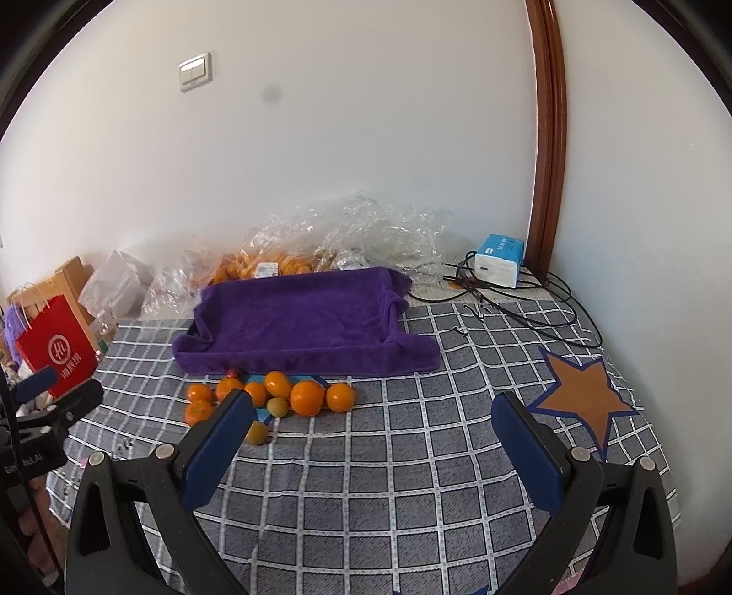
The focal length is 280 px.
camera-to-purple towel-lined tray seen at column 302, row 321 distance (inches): 17.5
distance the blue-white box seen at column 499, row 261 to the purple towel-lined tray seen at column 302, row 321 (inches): 14.7
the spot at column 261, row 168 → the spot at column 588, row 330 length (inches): 29.4
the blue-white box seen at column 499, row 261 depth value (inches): 19.4
